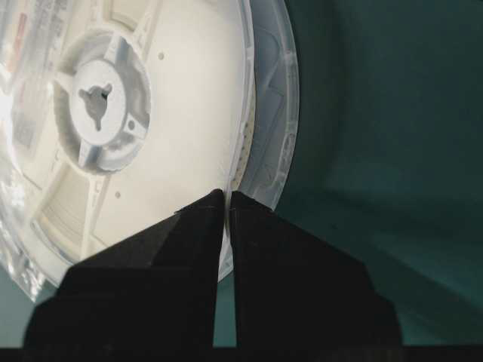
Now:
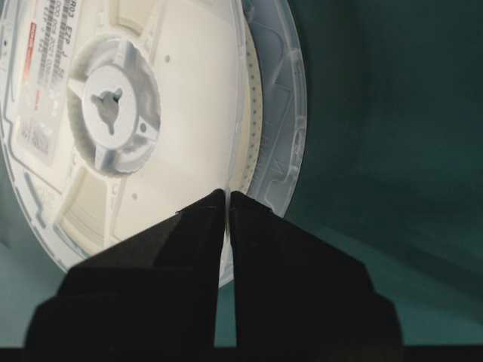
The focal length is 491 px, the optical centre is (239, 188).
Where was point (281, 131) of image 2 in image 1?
moved
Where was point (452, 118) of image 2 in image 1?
out of view
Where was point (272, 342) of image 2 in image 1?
on the gripper
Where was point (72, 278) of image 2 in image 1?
on the gripper
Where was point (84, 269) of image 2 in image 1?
on the gripper
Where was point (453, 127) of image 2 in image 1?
out of view
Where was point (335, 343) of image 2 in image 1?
on the gripper
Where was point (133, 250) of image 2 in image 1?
on the gripper
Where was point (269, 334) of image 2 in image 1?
on the gripper
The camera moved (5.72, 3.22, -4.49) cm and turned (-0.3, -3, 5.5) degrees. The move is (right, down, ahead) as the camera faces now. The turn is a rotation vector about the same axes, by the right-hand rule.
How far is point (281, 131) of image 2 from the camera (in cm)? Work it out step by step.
Match in image 1: it moved, so can't triangulate
Estimated depth: about 16.8 cm
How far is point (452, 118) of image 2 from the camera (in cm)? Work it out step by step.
Match in image 1: out of view, so can't triangulate
Estimated depth: about 14.0 cm
